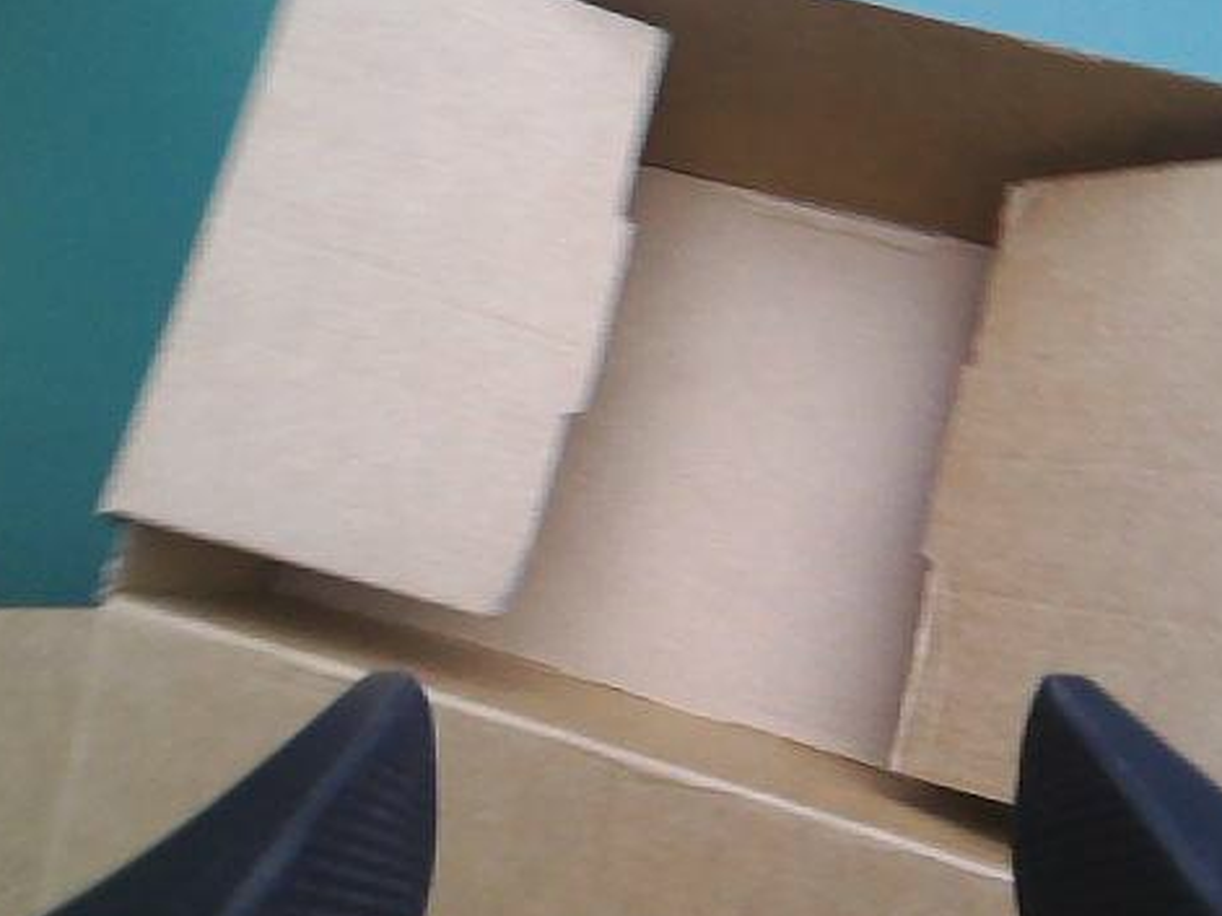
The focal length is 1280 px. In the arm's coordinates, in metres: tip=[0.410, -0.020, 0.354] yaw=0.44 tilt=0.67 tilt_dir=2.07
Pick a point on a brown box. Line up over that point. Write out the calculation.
Brown box: pixel (764, 491)
Going straight down, the gripper lands at: (746, 805)
Gap right in the picture ≈ 0.004 m
Gap up in the picture ≈ 0.100 m
Picture right, in the arm's axes = (cos(yaw), sin(yaw)) = (cos(0.44), sin(0.44)) = (0.905, 0.426)
Picture up, in the arm's axes = (-sin(yaw), cos(yaw)) = (-0.426, 0.905)
Move = gap right × picture right + gap up × picture up = 0.004 × (0.905, 0.426) + 0.100 × (-0.426, 0.905) = (-0.039, 0.092) m
Goal = tip + move = (0.410, -0.020) + (-0.039, 0.092) = (0.371, 0.072) m
Distance to move = √((-0.039)² + 0.092²) = 0.100 m
Already lined up (within 0.02 m)? 0.100 ≥ 0.02, so no
